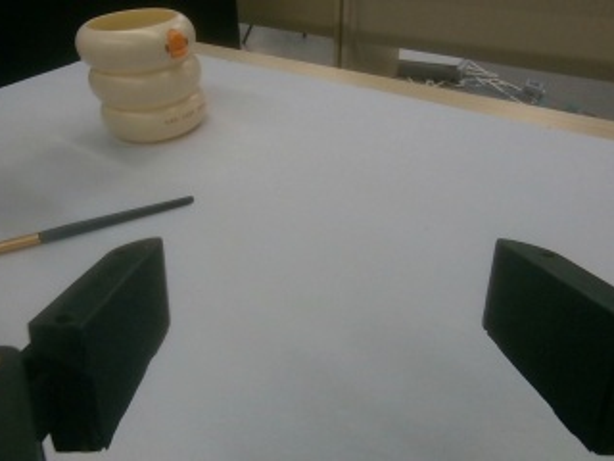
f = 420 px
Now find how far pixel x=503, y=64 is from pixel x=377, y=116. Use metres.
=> 1.331 metres
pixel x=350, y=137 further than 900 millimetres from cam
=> no
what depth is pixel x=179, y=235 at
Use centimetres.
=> 28.6 centimetres
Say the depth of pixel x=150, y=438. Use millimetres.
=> 180 millimetres
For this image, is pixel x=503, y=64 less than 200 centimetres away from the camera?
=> yes
